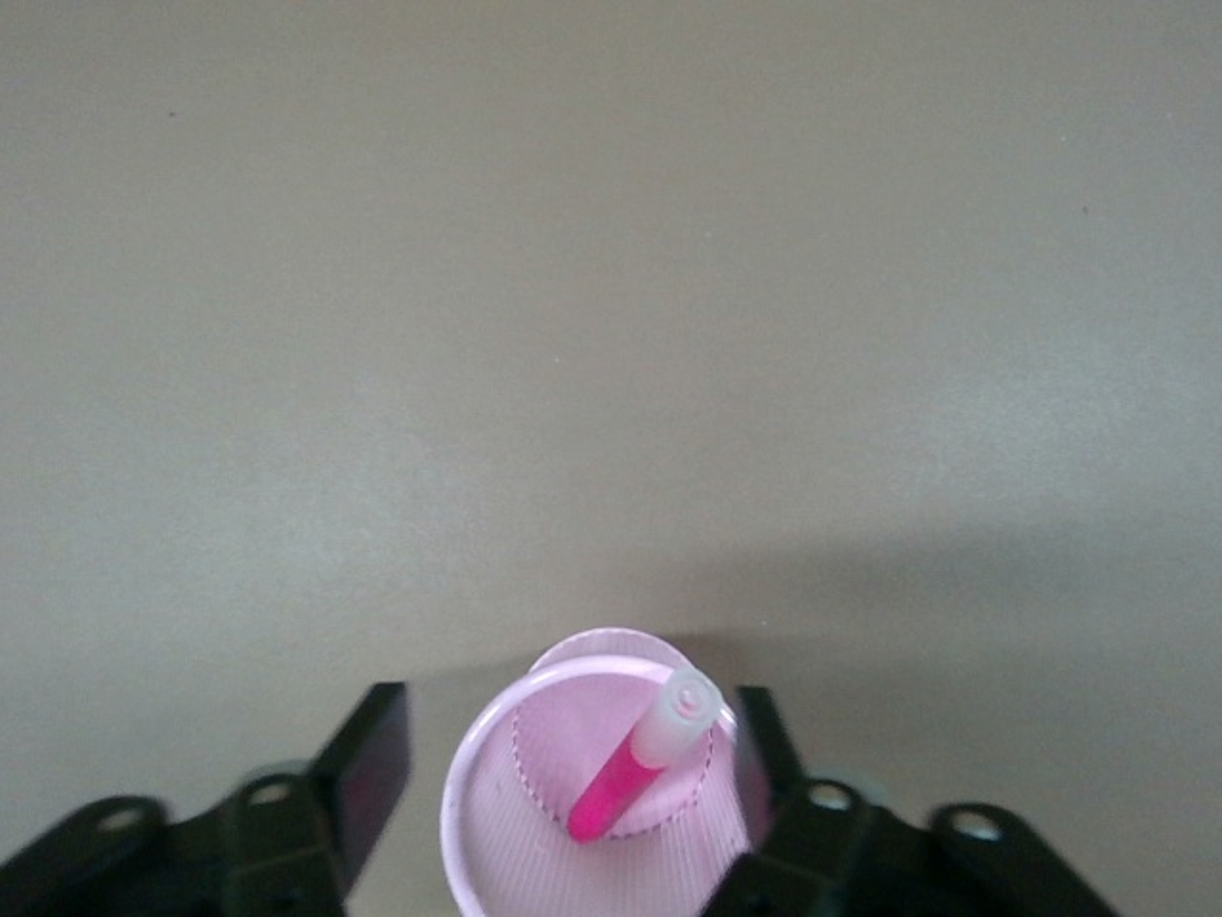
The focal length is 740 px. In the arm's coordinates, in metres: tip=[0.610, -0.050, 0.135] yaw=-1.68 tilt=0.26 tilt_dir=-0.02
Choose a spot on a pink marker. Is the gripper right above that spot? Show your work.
Pink marker: pixel (646, 763)
Where the gripper would land: (599, 680)
Error right in the image ~ 0.018 m
Error up in the image ~ -0.014 m
Image right, in the arm's axes = (cos(yaw), sin(yaw)) = (cos(-1.68), sin(-1.68)) = (-0.109, -0.994)
Image up, in the arm's axes = (-sin(yaw), cos(yaw)) = (0.994, -0.109)
Move = error right * image right + error up * image up = 0.018 * (-0.109, -0.994) + (-0.014) * (0.994, -0.109) = (-0.016, -0.016) m
New position = tip + move = (0.610, -0.050) + (-0.016, -0.016) = (0.594, -0.066) m
Distance to move = sqrt((-0.016)**2 + (-0.016)**2) = 0.023 m
Lined up (within 0.02 m)? 0.023 >= 0.02, so no
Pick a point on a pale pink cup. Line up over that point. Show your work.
Pale pink cup: pixel (489, 870)
Where the gripper would land: (599, 680)
Error right in the image ~ -0.029 m
Error up in the image ~ -0.046 m
Image right, in the arm's axes = (cos(yaw), sin(yaw)) = (cos(-1.68), sin(-1.68)) = (-0.109, -0.994)
Image up, in the arm's axes = (-sin(yaw), cos(yaw)) = (0.994, -0.109)
Move = error right * image right + error up * image up = -0.029 * (-0.109, -0.994) + (-0.046) * (0.994, -0.109) = (-0.043, 0.034) m
New position = tip + move = (0.610, -0.050) + (-0.043, 0.034) = (0.567, -0.016) m
Distance to move = sqrt((-0.043)**2 + 0.034**2) = 0.055 m
Lined up before the move (within 0.02 m)? 0.055 >= 0.02, so no
